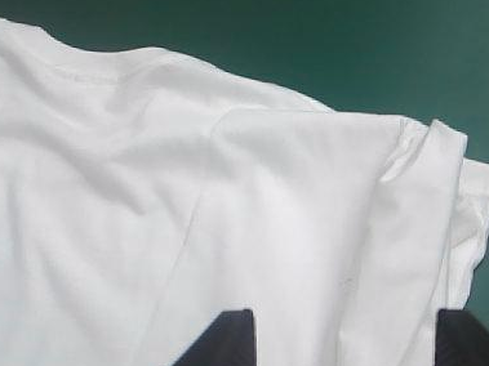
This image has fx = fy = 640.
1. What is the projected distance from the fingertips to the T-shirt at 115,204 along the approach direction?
28.3 centimeters.
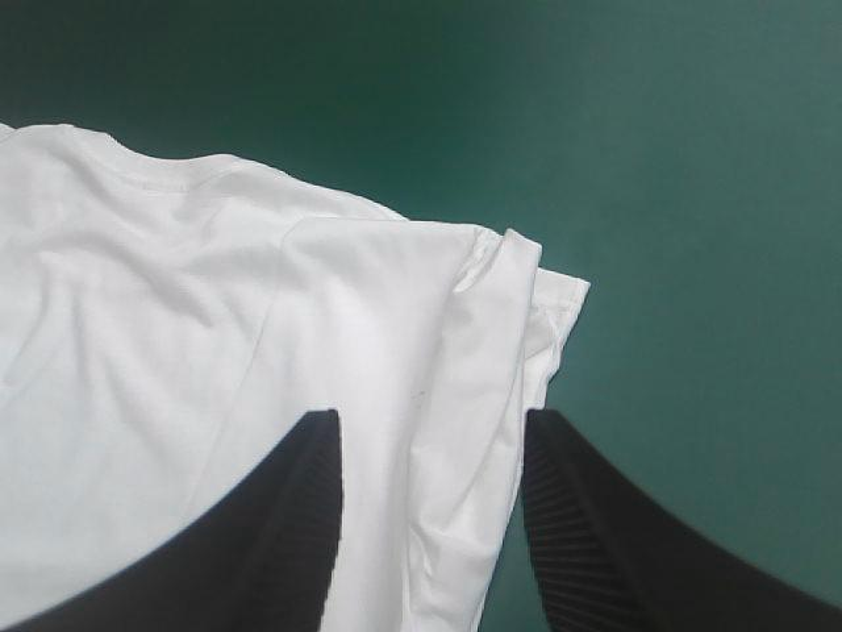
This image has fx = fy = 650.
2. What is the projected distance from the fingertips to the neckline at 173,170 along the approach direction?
37.4 centimeters.
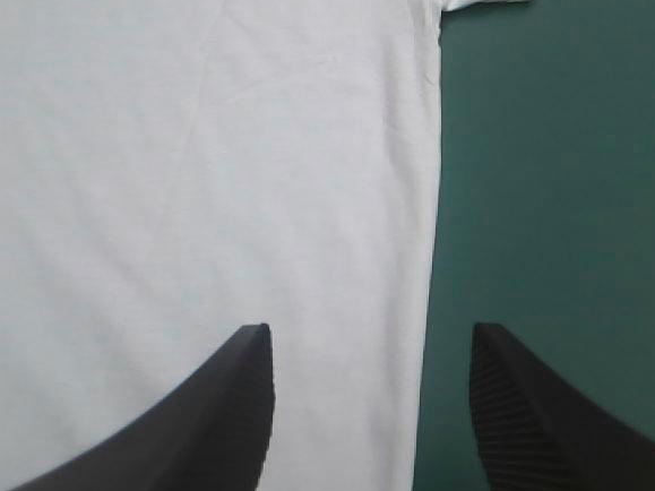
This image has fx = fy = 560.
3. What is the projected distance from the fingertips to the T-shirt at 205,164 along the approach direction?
22.0 centimeters.
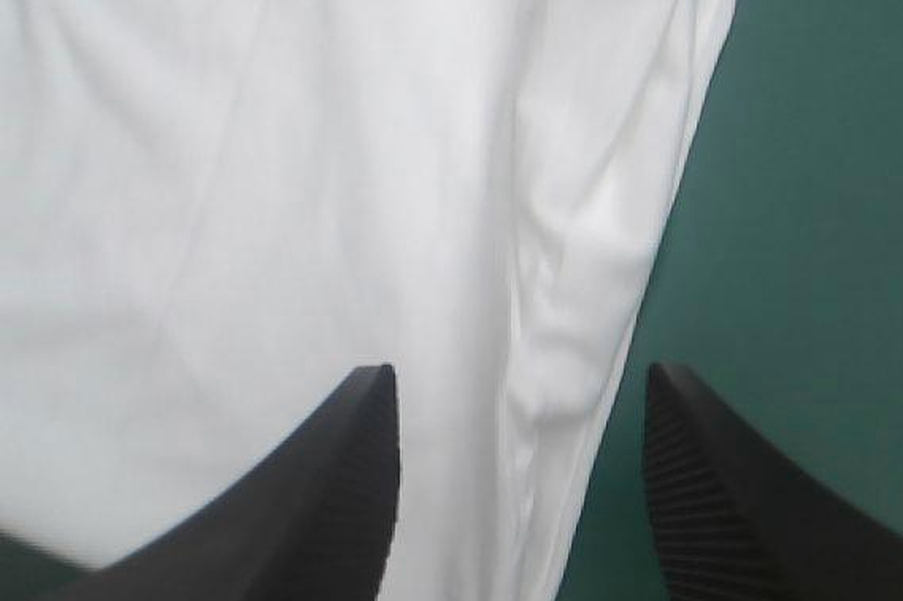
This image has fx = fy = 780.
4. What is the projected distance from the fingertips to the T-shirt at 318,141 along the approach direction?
17.7 centimeters.
